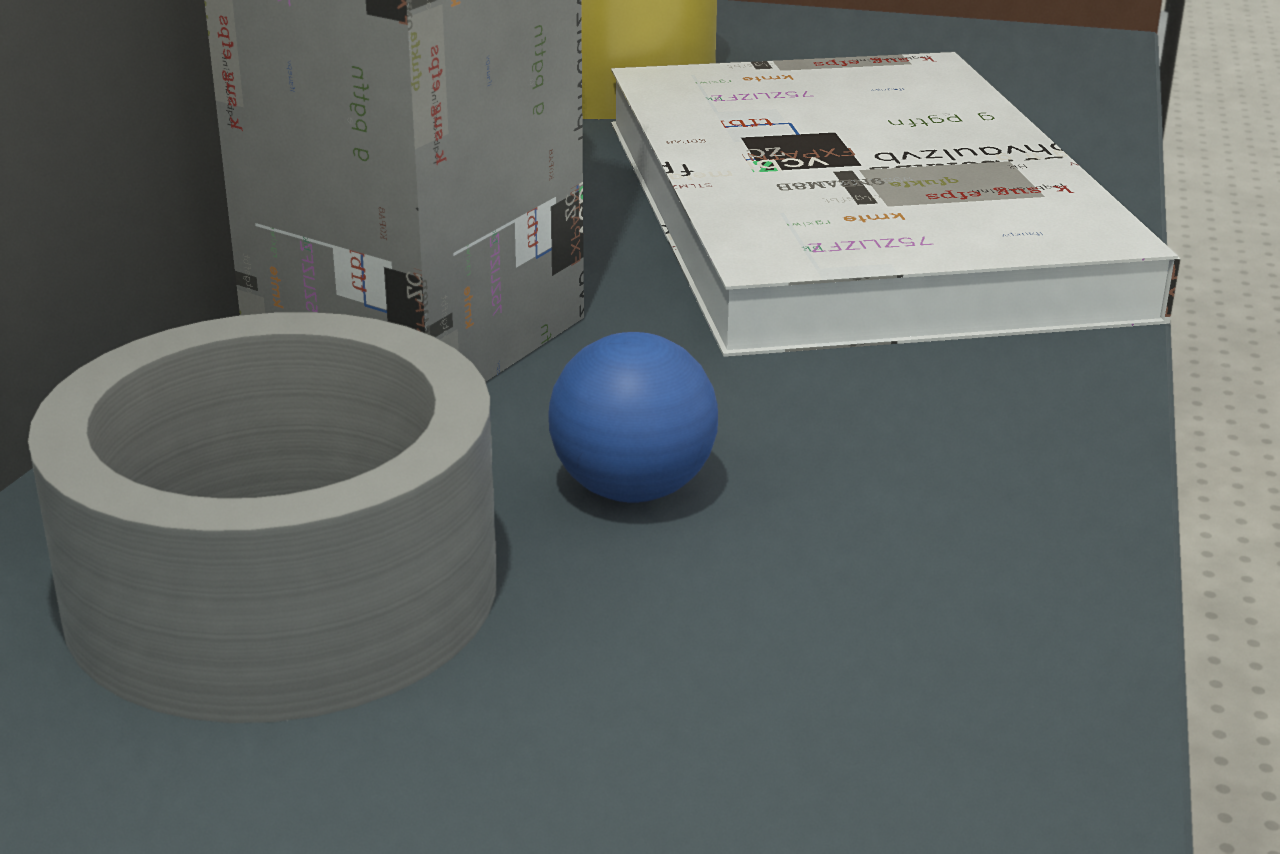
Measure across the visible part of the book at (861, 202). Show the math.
True size ≈ 15.1 cm
Endpoints: (654, 213), (1105, 190)
Size in pixels = √((1105 - 654)² + (213 - 190)²) = 452 px
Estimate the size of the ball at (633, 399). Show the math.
True size ≈ 4.2 cm
Endpoints: (633, 332), (633, 501)
Size in pixels = 501 - 332 = 169 px
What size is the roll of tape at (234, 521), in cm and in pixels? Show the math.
True size ≈ 9.5 cm
Endpoints: (48, 546), (492, 487)
Size in pixels = √((492 - 48)² + (546 - 487)²) = 448 px
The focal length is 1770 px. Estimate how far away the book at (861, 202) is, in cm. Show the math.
Depth = focal length × true size / size in pixels = 1770 × 15.1 / 452 = 59.1 cm
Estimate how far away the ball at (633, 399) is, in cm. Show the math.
Depth = focal length × true size / size in pixels = 1770 × 4.2 / 169 = 44.0 cm
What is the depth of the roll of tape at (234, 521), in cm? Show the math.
Depth = focal length × true size / size in pixels = 1770 × 9.5 / 448 = 37.5 cm
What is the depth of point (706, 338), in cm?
53.5
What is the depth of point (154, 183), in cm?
49.2
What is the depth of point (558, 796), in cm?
35.4
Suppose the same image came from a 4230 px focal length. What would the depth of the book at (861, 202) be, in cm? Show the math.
Depth = focal length × true size / size in pixels = 4230 × 15.1 / 452 = 141.3 cm
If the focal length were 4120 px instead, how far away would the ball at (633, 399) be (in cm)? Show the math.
Depth = focal length × true size / size in pixels = 4120 × 4.2 / 169 = 102.4 cm
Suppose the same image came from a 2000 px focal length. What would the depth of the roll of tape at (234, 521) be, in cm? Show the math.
Depth = focal length × true size / size in pixels = 2000 × 9.5 / 448 = 42.4 cm
